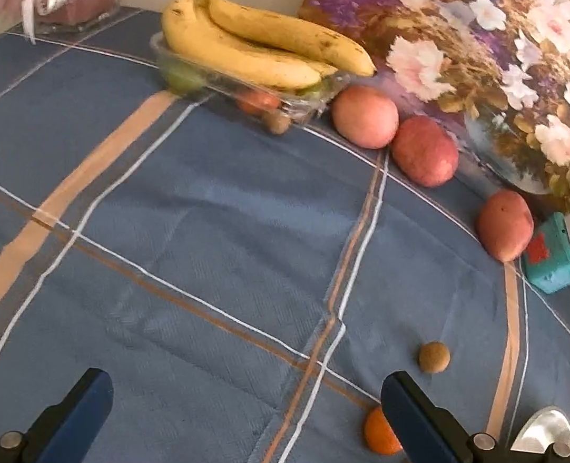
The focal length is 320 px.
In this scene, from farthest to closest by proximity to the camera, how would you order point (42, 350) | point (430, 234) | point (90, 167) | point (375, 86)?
point (375, 86)
point (430, 234)
point (90, 167)
point (42, 350)

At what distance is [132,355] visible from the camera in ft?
0.59

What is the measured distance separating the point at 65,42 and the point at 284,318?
0.48 m

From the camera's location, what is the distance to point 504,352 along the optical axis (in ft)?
0.90

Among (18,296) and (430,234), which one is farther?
(430,234)

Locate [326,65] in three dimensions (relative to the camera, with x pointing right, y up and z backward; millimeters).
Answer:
(49, 182, -320)

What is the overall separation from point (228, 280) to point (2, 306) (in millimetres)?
173

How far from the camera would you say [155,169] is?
25.9 centimetres

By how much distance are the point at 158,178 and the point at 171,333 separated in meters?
0.13

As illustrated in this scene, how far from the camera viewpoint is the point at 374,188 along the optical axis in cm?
32.6

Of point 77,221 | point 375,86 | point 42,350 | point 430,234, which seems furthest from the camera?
point 375,86

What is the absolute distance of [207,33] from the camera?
0.29 m

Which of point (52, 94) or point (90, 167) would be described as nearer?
point (90, 167)

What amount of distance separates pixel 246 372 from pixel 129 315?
0.286 feet

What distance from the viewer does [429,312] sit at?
27.2 centimetres

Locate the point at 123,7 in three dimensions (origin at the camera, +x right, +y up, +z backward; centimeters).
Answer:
(-26.6, 42.1, -42.9)

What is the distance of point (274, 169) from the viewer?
296mm

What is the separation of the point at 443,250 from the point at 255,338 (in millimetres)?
222

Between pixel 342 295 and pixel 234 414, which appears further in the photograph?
pixel 342 295

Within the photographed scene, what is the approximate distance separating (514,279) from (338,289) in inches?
10.93

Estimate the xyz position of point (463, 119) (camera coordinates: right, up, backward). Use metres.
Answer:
(0.231, 0.148, -0.355)

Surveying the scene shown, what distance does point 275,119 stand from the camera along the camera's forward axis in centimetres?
30.8

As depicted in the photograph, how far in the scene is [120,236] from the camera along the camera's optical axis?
0.22m
